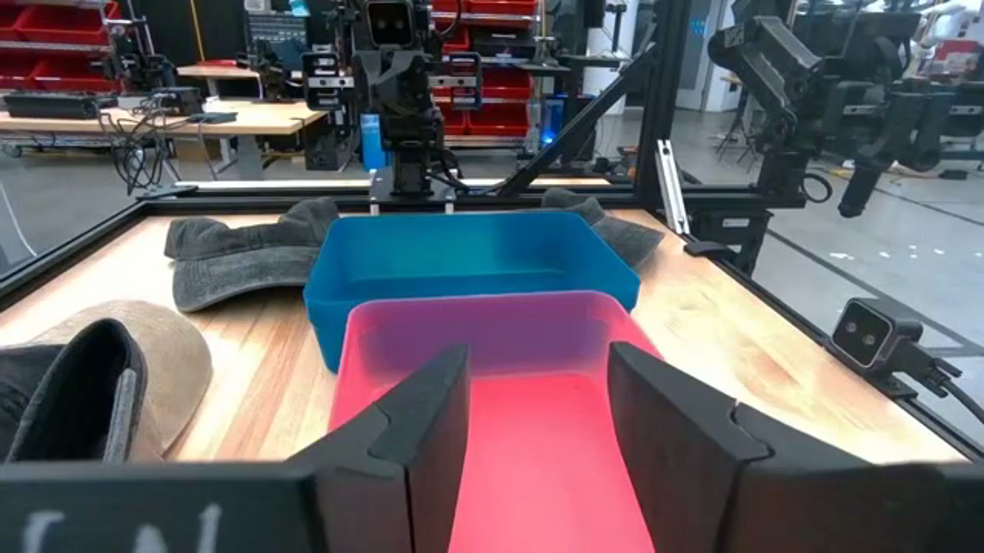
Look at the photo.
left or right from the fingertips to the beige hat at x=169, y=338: left
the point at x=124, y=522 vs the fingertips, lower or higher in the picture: lower
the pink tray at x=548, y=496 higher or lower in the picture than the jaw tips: lower
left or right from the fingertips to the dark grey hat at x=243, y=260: left
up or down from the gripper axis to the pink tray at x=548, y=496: down
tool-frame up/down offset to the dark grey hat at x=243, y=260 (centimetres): down: 8.8
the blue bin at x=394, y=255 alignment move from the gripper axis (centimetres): left: 12.0 / down: 9.9
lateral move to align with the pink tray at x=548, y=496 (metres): right: 0.019
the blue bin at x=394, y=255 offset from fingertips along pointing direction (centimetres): 41.0
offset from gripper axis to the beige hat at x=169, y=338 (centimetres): left: 25.1 / down: 10.8
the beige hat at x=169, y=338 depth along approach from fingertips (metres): 0.229
